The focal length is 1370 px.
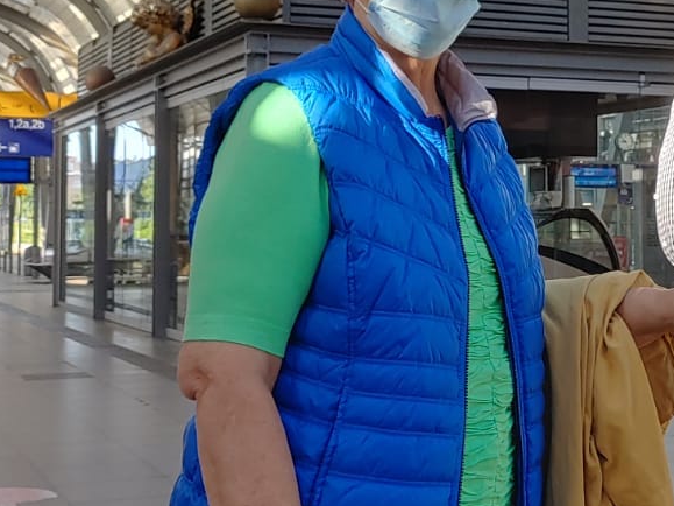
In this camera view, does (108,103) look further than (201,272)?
Yes

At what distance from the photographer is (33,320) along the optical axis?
20.0m

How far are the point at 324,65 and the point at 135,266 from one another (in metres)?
16.3

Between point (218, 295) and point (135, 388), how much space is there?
9722 mm

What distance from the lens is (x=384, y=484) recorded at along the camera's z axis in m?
1.52

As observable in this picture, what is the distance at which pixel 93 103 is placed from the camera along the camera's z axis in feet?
65.1

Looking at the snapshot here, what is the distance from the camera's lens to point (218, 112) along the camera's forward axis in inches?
63.9

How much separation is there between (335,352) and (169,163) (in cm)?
1461

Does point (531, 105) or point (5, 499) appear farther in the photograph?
point (531, 105)

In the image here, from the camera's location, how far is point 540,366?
173cm

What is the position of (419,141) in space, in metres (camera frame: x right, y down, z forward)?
(0.10, -0.13, 1.64)

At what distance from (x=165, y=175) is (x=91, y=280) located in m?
5.91

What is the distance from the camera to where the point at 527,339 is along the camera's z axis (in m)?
1.70

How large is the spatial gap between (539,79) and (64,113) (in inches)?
431

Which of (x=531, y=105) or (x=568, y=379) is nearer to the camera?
(x=568, y=379)

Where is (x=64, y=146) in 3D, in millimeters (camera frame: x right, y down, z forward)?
(-4304, -1741, 22957)

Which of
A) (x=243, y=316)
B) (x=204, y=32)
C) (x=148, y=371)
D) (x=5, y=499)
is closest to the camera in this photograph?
(x=243, y=316)

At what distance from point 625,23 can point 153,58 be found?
543 centimetres

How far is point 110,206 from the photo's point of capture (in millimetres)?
19535

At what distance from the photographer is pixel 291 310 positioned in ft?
4.92

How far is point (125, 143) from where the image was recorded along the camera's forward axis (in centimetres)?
1828

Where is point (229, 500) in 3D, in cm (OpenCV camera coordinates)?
(-11, 25, 148)

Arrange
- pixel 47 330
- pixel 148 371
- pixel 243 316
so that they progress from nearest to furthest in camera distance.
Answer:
pixel 243 316 < pixel 148 371 < pixel 47 330
